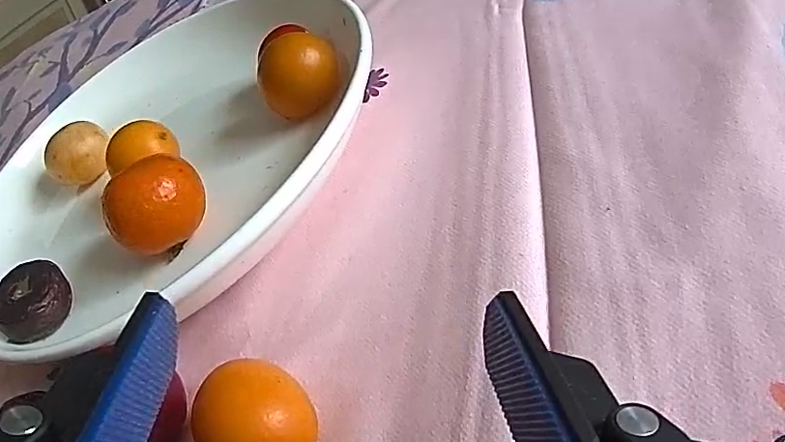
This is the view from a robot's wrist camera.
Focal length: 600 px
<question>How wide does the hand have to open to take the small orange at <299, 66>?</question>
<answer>approx. 0.037 metres</answer>
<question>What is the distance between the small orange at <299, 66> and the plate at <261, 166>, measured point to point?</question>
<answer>approx. 0.048 metres</answer>
